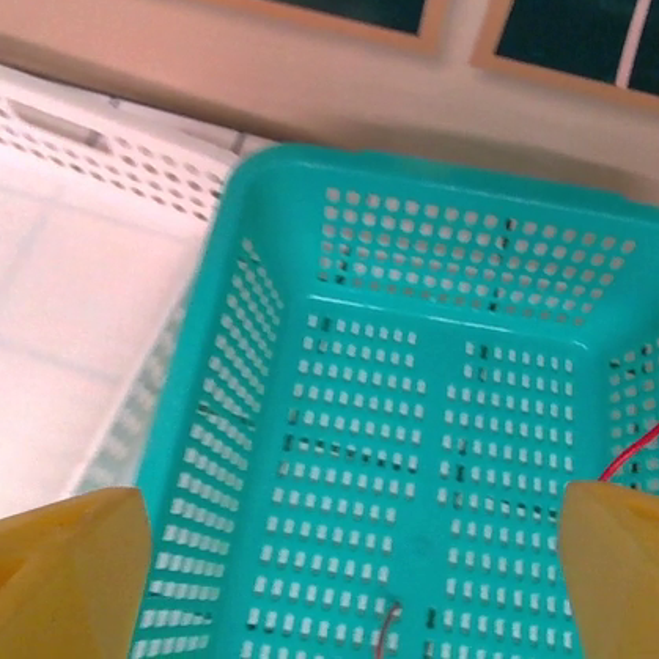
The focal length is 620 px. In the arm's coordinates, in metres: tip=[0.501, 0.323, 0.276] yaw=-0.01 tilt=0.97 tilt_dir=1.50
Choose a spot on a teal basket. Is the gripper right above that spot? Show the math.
Teal basket: pixel (425, 345)
Going straight down, the gripper lands at: (309, 595)
Error right in the picture ≈ 0.070 m
Error up in the picture ≈ 0.138 m
Picture right, in the arm's axes = (cos(yaw), sin(yaw)) = (cos(-0.01), sin(-0.01)) = (1.000, -0.010)
Picture up, in the arm's axes = (-sin(yaw), cos(yaw)) = (0.010, 1.000)
Move = error right · picture right + error up · picture up = 0.070 · (1.000, -0.010) + 0.138 · (0.010, 1.000) = (0.071, 0.137) m
Target = tip + move = (0.501, 0.323) + (0.071, 0.137) = (0.572, 0.460) m
Length of the move = √(0.071² + 0.137²) = 0.154 m
Lined up (within 0.02 m)? 0.154 ≥ 0.02, so no
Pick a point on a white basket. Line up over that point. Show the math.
White basket: pixel (22, 222)
Going straight down, the gripper lands at: (309, 595)
Error right in the picture ≈ -0.191 m
Error up in the picture ≈ 0.219 m
Picture right, in the arm's axes = (cos(yaw), sin(yaw)) = (cos(-0.01), sin(-0.01)) = (1.000, -0.010)
Picture up, in the arm's axes = (-sin(yaw), cos(yaw)) = (0.010, 1.000)
Move = error right · picture right + error up · picture up = -0.191 · (1.000, -0.010) + 0.219 · (0.010, 1.000) = (-0.189, 0.221) m
Target = tip + move = (0.501, 0.323) + (-0.189, 0.221) = (0.312, 0.544) m
Length of the move = √((-0.189)² + 0.221²) = 0.291 m
Lined up before moving (within 0.02 m)? 0.291 ≥ 0.02, so no
